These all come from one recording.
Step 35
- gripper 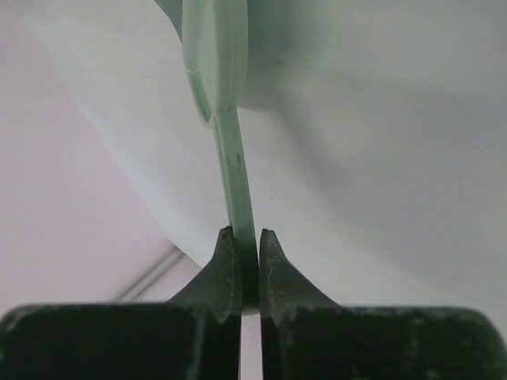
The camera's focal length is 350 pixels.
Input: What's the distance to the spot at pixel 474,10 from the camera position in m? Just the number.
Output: 0.092
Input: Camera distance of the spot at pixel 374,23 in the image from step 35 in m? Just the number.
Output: 0.115
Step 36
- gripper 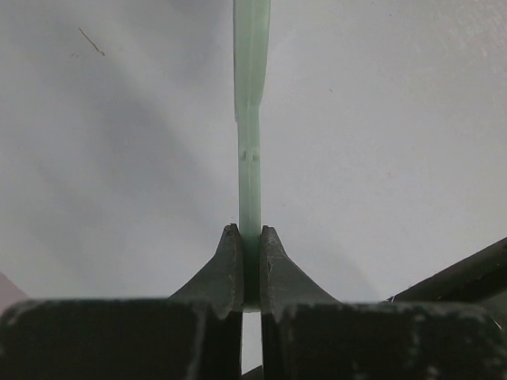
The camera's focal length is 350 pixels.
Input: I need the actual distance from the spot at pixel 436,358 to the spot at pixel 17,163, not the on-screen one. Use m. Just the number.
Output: 0.355
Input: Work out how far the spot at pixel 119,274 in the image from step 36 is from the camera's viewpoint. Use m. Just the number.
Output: 0.338
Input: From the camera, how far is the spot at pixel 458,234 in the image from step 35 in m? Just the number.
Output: 0.148
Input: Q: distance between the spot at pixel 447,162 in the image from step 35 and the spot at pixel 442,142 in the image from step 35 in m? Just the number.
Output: 0.009
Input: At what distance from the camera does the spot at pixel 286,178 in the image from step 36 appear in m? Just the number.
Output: 0.279
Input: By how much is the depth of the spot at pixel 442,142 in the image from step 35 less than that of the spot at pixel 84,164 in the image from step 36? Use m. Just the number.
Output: 0.173
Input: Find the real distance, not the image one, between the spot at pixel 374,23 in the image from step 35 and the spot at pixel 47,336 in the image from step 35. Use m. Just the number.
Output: 0.122
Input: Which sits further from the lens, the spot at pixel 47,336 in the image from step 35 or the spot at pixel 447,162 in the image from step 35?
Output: spot at pixel 447,162 in the image from step 35
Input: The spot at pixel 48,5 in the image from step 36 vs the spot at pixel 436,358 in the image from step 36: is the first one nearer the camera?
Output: no
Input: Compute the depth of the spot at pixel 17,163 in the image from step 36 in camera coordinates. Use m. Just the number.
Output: 0.307
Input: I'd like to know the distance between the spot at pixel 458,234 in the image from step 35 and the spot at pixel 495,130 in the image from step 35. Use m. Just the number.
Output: 0.055
